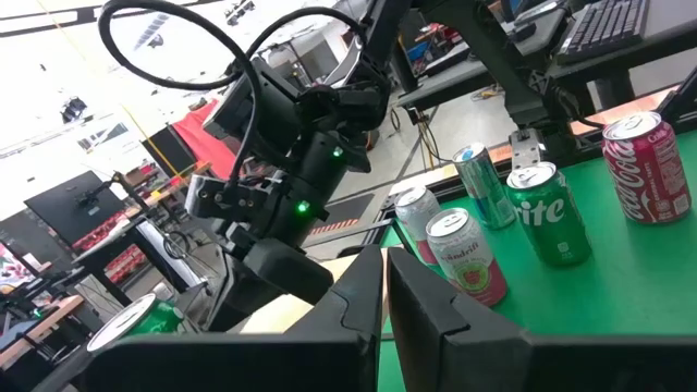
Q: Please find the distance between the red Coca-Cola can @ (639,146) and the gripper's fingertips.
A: 0.408 m
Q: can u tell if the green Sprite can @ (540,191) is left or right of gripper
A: right
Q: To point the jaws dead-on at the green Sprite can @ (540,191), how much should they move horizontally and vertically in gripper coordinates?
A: 0.202 m right and 0.071 m down
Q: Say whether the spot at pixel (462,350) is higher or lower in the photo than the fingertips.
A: lower
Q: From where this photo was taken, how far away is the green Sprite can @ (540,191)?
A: 0.396 m
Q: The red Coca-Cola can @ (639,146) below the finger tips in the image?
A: no
